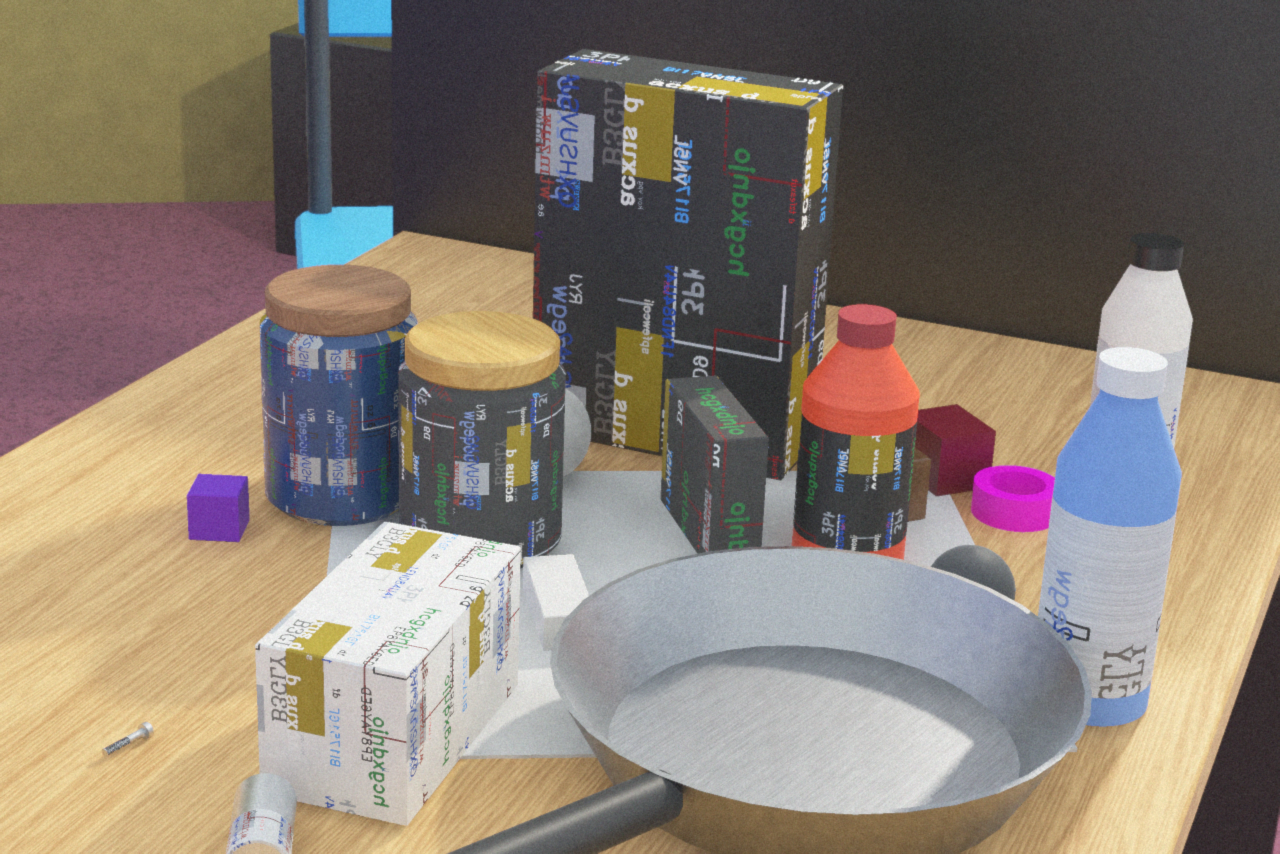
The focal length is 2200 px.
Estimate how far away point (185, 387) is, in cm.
137.2
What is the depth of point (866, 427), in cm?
112.7
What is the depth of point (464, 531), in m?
1.132
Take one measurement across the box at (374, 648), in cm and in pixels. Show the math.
Physical size ≈ 10.3 cm
Endpoints: (307, 595), (480, 731)
Size in the image = √((480 − 307)² + (731 − 595)²) = 220 px
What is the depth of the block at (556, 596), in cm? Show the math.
Physical size ≈ 3.0 cm
Endpoints: (529, 606), (585, 587)
Size in the image = √((585 − 529)² + (606 − 587)²) = 59 px
Depth = focal length × physical size / size in the image = 2200 × 3.0 / 59 = 111.9 cm
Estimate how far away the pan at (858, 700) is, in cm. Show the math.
Physical size ≈ 23.1 cm
Endpoints: (562, 700), (1090, 700)
Size in the image = 1090 − 562 = 528 px
Depth = focal length × physical size / size in the image = 2200 × 23.1 / 528 = 96.2 cm
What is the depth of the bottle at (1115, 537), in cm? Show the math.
Physical size ≈ 5.5 cm
Endpoints: (1049, 528), (1171, 545)
Size in the image = √((1171 − 1049)² + (545 − 528)²) = 123 px
Depth = focal length × physical size / size in the image = 2200 × 5.5 / 123 = 98.4 cm
